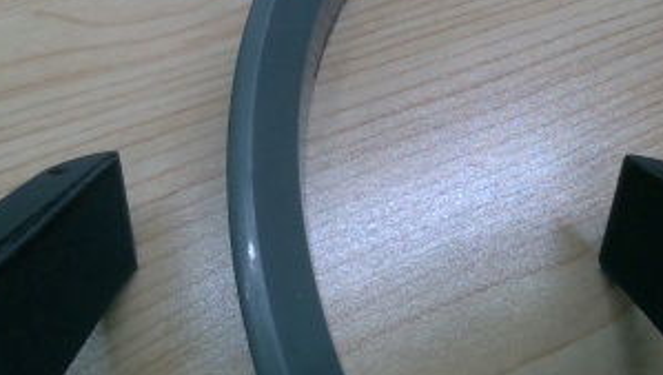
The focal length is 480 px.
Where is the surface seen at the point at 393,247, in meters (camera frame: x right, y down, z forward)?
(0.013, 0.012, 0.097)

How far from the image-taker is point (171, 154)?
0.105 meters

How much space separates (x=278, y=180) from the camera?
8.1 centimetres

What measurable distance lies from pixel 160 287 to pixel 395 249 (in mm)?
47

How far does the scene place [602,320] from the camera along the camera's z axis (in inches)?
3.63

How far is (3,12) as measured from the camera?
0.392 feet

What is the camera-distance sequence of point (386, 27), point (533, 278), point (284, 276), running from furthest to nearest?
point (386, 27) > point (533, 278) > point (284, 276)

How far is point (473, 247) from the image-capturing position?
97 mm

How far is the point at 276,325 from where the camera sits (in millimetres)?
71

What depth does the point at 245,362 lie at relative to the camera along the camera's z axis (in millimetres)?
90

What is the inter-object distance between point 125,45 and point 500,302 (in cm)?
10.3

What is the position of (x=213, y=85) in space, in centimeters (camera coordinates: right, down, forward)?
(-2.7, -2.4, 11.2)

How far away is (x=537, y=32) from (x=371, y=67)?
4.3cm

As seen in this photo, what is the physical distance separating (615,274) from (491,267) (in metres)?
0.023

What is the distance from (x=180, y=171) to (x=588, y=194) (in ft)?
0.288

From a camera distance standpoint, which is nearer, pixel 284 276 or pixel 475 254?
pixel 284 276

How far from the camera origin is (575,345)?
9.1cm

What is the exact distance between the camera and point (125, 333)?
0.091 m

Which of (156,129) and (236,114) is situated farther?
(156,129)

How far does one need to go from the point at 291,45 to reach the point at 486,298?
0.062m

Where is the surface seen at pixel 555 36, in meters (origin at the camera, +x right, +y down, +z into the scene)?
(0.056, -0.037, 0.118)

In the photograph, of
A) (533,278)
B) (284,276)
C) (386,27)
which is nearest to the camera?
(284,276)

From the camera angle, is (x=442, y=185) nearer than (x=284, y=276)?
No
